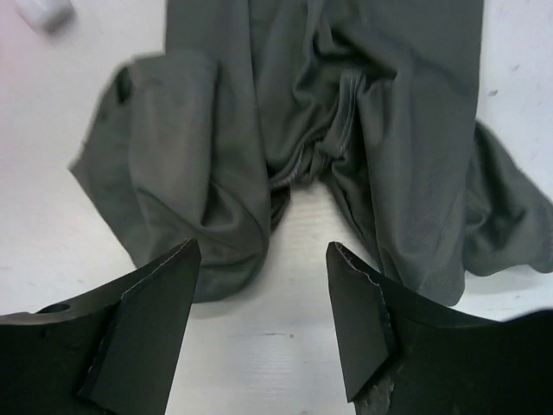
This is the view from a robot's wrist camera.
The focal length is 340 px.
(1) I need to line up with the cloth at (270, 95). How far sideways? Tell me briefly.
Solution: It comes to 0.2 centimeters right.
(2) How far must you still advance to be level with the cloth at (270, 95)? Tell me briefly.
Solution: 9.4 centimeters forward.
